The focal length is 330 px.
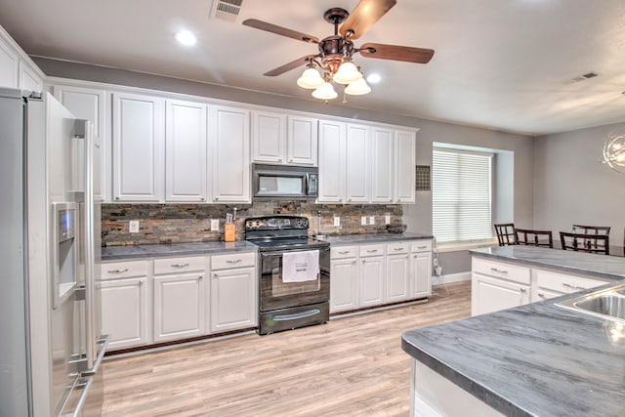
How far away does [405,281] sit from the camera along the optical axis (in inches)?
167

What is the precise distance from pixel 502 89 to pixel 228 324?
12.9 ft

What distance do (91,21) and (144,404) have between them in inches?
107

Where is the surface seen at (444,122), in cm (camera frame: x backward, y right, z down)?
(-530, 213, -138)

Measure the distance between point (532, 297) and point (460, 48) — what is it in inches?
81.4

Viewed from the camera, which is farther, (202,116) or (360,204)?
(360,204)

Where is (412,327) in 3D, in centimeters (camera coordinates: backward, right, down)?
(-354, 108, 128)

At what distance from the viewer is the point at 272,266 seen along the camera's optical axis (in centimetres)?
336

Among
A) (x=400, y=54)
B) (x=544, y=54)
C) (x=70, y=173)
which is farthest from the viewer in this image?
(x=544, y=54)

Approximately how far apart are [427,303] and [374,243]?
49.4 inches

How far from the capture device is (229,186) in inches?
137

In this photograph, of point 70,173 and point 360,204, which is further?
point 360,204

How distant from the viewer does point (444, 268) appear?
215 inches

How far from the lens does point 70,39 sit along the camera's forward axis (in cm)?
264

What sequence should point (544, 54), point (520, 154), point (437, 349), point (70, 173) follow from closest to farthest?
point (437, 349) → point (70, 173) → point (544, 54) → point (520, 154)

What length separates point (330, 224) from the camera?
4.40 metres

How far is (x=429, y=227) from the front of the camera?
523cm

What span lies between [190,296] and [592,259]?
3348 millimetres

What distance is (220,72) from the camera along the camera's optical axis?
3320 mm

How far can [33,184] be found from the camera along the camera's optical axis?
3.58 ft

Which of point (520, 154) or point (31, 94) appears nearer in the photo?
point (31, 94)

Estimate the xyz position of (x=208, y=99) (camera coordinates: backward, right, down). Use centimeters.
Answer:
(-333, -105, -111)

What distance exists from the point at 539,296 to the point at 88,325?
284cm
